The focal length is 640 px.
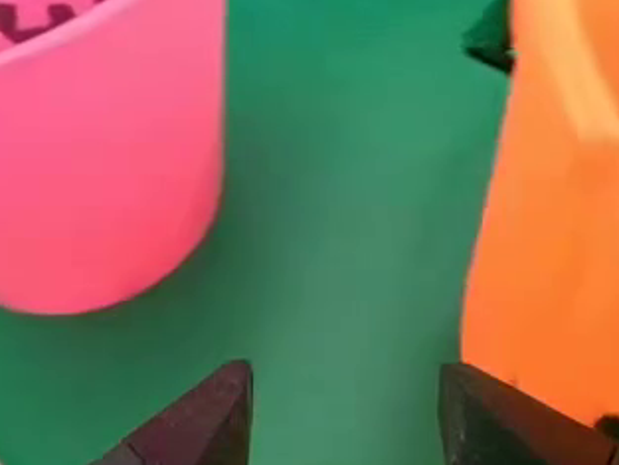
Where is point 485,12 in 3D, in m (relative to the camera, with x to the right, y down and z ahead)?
(0.073, -0.092, 0.282)

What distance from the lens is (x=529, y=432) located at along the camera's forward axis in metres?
0.08

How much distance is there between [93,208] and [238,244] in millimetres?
73

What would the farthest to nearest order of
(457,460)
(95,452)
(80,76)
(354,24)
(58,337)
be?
(354,24) > (58,337) > (95,452) > (80,76) > (457,460)

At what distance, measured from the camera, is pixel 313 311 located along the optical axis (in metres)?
0.21

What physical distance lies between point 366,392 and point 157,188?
88mm

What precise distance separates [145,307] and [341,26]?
0.510ft

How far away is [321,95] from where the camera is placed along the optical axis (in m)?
0.27

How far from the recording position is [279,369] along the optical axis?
0.661 feet

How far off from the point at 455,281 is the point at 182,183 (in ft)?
0.32

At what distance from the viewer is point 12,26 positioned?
9.15 inches

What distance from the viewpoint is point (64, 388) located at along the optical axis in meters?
0.20

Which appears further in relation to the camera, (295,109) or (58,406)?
(295,109)

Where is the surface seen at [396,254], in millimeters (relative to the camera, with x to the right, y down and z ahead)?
(30, 8, 224)

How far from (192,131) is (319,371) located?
84 millimetres

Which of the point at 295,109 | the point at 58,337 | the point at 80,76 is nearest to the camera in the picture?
the point at 80,76

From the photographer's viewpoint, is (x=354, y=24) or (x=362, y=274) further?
(x=354, y=24)

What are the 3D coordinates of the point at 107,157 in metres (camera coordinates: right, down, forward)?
(-0.047, -0.017, 0.148)

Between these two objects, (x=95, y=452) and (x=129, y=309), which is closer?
(x=95, y=452)

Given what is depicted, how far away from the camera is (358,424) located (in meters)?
0.19

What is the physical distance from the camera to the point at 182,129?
0.549 feet

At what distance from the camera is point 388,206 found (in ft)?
0.77

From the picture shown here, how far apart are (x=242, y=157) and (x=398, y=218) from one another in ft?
0.21
